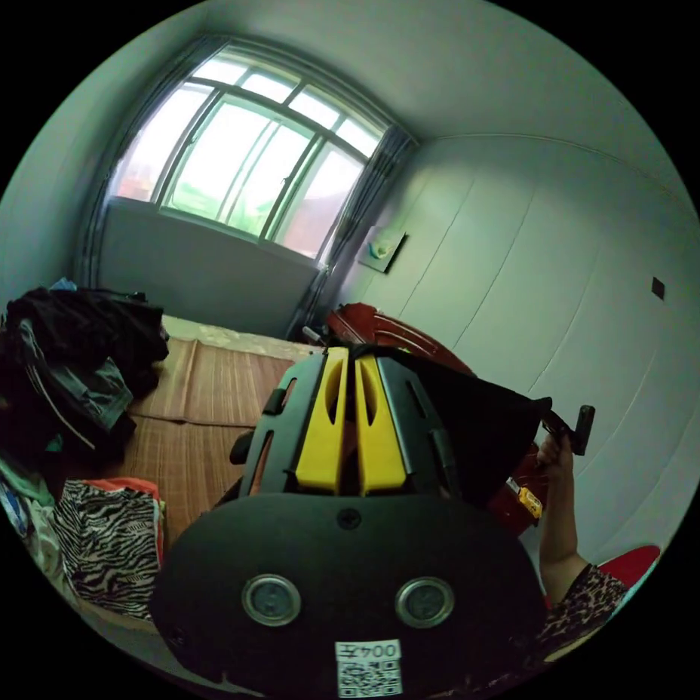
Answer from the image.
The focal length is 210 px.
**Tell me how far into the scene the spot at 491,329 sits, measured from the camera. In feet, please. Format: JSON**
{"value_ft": 4}

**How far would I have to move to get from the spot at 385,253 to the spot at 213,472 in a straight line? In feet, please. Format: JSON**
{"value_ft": 8}

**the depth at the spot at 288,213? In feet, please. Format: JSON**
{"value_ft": 7}

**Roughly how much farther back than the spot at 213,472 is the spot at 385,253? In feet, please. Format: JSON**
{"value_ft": 5}

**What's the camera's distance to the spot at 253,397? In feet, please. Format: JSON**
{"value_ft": 4}

